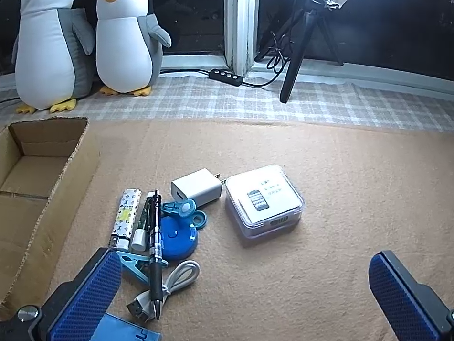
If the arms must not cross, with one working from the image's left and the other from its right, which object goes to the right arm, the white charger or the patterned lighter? The white charger
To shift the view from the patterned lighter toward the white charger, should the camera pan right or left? Right
